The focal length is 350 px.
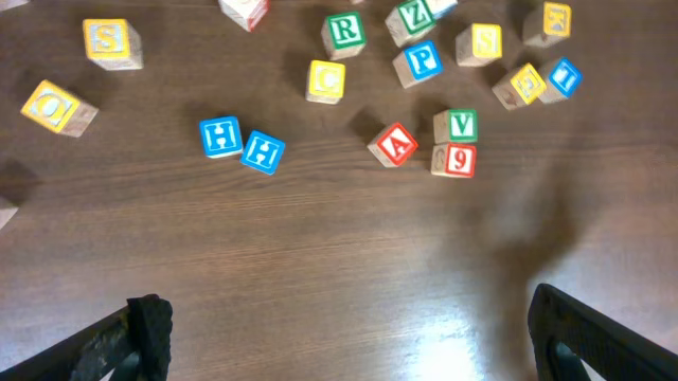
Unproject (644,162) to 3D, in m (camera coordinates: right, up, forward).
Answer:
(0.373, 0.035, 0.415)

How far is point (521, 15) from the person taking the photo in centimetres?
37.7

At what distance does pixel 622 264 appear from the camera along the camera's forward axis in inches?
16.31

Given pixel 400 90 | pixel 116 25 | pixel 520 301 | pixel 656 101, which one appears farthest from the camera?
pixel 656 101

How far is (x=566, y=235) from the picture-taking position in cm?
39.8

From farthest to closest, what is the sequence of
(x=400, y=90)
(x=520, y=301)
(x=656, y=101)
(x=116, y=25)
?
(x=656, y=101) → (x=520, y=301) → (x=400, y=90) → (x=116, y=25)

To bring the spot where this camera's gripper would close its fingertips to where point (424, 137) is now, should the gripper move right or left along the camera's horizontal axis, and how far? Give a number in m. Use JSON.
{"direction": "right", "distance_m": 0.090}

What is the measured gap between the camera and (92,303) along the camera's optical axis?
0.304 meters

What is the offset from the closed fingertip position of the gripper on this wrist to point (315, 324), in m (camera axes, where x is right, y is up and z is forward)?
(-0.023, -0.100, 0.249)

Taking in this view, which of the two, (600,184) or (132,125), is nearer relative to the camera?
(132,125)

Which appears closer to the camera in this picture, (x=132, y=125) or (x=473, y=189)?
(x=132, y=125)

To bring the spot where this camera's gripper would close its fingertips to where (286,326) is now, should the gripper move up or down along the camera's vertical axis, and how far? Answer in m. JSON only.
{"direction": "down", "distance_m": 0.100}

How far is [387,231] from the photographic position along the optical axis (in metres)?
0.355

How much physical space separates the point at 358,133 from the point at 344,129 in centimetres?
1.5

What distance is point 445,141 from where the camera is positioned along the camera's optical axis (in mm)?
341

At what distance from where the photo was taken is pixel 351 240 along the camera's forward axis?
1.144 feet

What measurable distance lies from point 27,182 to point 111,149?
0.072 metres

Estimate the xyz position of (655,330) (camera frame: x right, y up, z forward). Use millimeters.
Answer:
(394, -174, 426)

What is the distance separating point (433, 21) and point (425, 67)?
1.75 inches

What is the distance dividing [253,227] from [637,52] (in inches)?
19.26

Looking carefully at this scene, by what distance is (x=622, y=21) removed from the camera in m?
0.403

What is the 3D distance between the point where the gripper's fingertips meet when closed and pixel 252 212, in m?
0.248

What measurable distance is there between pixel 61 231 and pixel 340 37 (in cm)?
29.9

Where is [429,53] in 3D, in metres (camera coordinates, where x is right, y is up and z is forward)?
(0.086, 0.131, 0.326)

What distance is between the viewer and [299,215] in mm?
338

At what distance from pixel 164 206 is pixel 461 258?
0.304m

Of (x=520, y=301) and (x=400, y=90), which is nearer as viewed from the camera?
(x=400, y=90)
